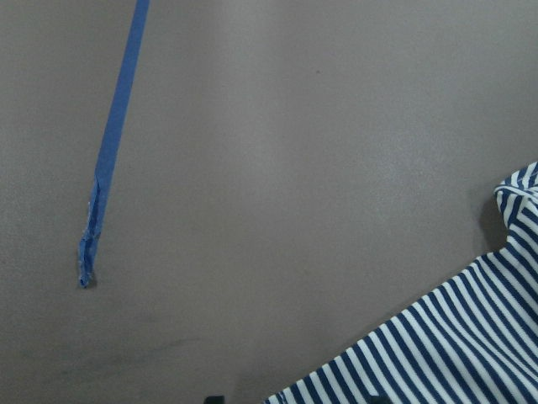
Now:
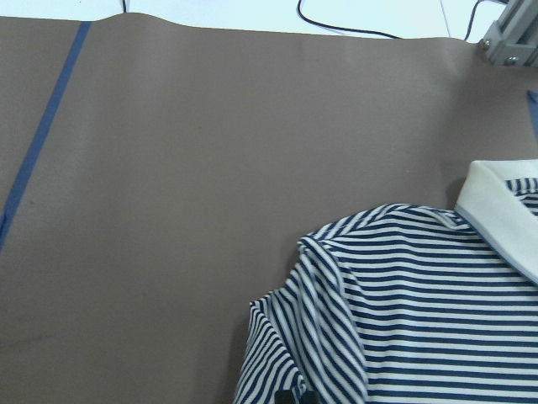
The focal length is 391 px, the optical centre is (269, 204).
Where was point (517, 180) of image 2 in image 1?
out of view
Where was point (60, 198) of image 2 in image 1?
[166, 159]
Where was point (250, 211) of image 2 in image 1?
[411, 162]
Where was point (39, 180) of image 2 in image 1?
[133, 140]
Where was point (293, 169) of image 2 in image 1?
[448, 111]
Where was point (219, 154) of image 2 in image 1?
[352, 98]
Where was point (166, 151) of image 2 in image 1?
[286, 98]
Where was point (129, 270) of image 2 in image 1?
[276, 243]
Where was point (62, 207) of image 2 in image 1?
[170, 170]
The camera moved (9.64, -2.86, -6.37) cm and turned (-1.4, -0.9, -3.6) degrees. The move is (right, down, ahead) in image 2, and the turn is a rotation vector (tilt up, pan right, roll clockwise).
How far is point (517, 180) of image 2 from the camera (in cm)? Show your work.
Match in image 1: out of view, so can't triangulate
Depth ≈ 28.5 cm
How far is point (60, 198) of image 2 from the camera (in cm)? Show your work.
Match in image 1: (166, 159)
Lens distortion: small
With the camera's turn undone = (166, 159) rotated by (1.4, 0.9, 3.6) degrees = (176, 143)
Parallax in x = 176 − 60 = 116 px
Pixels from centre = 176 − 269 = -93 px
Depth = (focal length × move right − pixels from centre × move ahead) ÷ parallax = (391 × 9.64 − (-93) × (-6.37)) ÷ 116 = (3769.24 − 592.41) ÷ 116 = 3176.83 ÷ 116 = 27.4 cm
